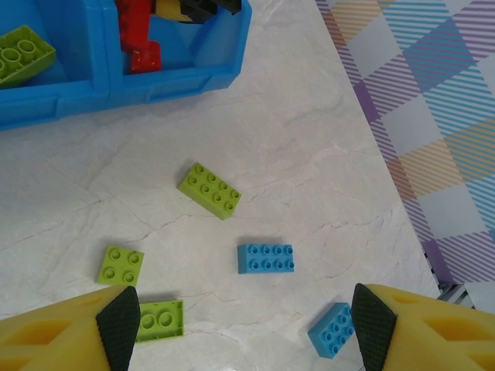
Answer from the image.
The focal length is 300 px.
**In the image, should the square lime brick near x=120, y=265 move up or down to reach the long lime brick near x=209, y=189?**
up

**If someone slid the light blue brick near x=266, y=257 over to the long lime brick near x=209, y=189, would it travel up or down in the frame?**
up

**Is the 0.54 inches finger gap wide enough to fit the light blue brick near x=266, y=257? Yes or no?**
no

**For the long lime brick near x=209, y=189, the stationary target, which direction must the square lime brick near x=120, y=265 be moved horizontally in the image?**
right

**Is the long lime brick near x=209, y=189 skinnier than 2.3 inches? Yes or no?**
yes

